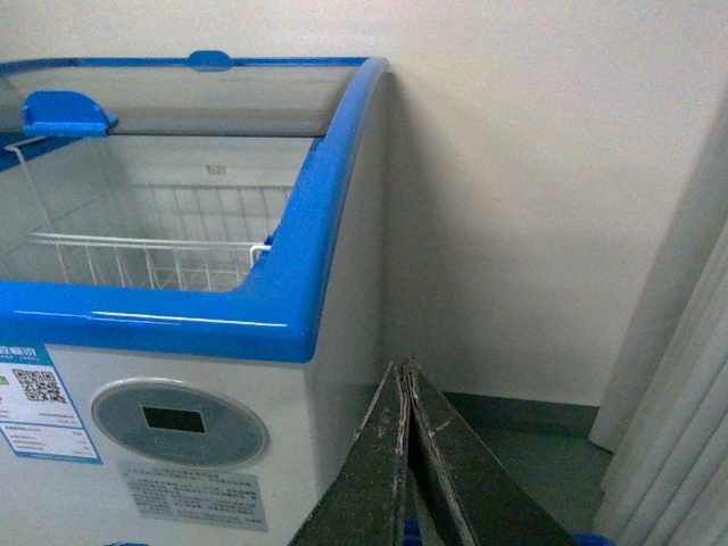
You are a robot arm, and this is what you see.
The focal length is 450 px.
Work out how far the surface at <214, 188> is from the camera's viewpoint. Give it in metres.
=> 0.785m
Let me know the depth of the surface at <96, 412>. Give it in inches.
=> 11.4in
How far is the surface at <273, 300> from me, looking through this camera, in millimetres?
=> 249mm
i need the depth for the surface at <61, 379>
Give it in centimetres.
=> 27.9cm
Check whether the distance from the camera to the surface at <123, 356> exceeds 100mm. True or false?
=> true
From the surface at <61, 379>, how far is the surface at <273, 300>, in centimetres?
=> 15.0cm
